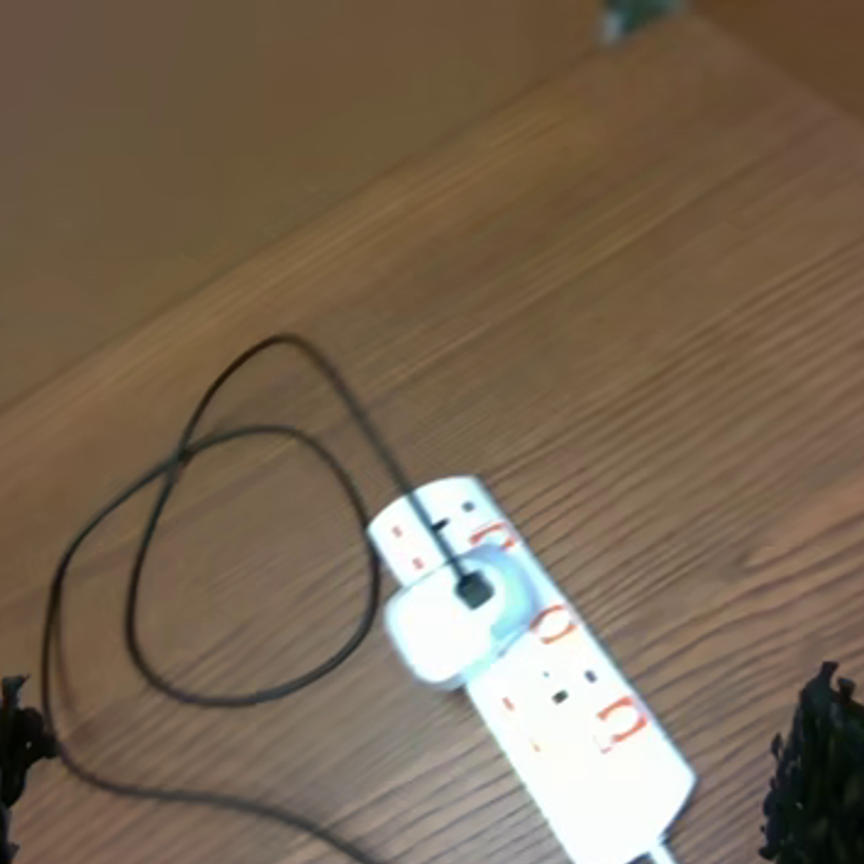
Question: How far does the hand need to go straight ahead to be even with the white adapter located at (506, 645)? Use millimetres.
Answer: Approximately 240 mm.

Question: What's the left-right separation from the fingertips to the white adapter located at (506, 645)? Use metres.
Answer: 0.048 m right.

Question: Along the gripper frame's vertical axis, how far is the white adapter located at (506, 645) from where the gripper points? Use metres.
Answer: 0.184 m down.

